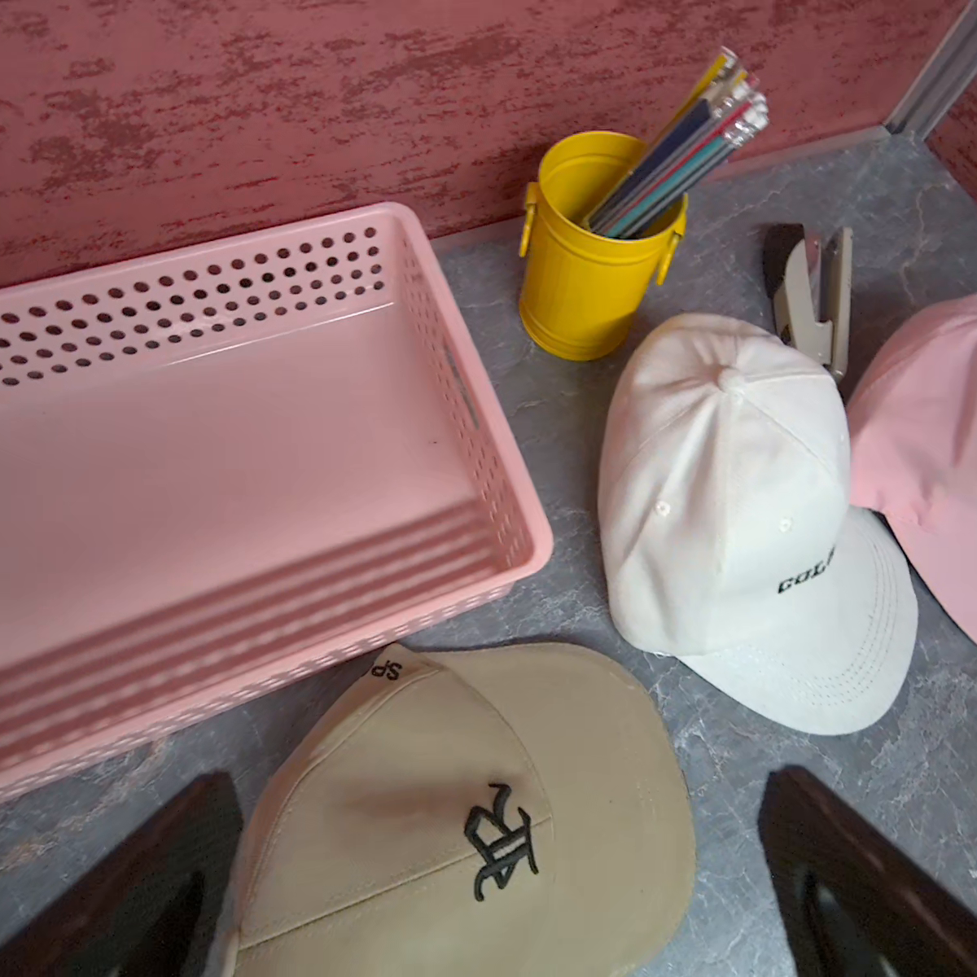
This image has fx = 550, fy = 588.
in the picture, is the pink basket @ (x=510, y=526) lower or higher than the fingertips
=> higher
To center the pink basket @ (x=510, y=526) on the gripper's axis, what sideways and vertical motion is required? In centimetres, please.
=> right: 0.6, down: 8.2
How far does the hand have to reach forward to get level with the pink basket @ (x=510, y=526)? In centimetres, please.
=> 22.2
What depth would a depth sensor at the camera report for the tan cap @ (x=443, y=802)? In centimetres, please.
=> 25.3
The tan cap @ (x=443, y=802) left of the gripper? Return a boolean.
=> true
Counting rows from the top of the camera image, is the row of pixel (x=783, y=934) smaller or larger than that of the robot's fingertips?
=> larger
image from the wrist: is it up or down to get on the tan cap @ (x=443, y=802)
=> down
